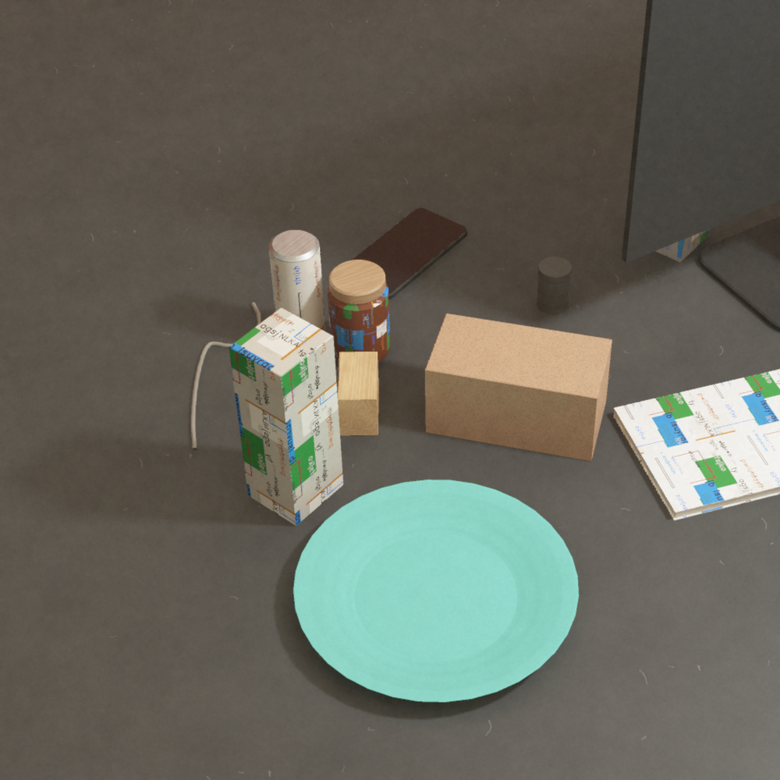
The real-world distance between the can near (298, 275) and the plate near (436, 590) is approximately 0.4 metres.
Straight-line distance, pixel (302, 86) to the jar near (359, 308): 0.6 metres.
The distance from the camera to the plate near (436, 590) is 1.4 metres.
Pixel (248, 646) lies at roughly 1.4 metres from the camera.
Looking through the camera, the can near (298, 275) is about 1.6 metres away.
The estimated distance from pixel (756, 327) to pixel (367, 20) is 0.8 metres.
